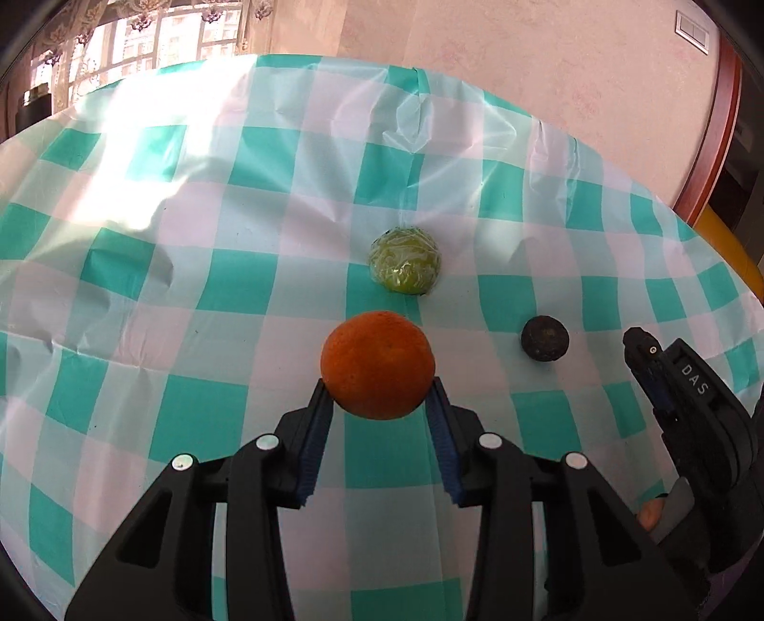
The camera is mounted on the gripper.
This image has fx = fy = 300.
Prompt: To shift a zoomed-in viewing window from the green fruit at 404,259 over to the dark round fruit at 545,339, would the window move left or right?
Response: right

Prompt: If the camera image is displayed rotated a half-turn, which side, right or left, would the dark round fruit at 545,339 be on relative to the green fruit at 404,259?
Response: left

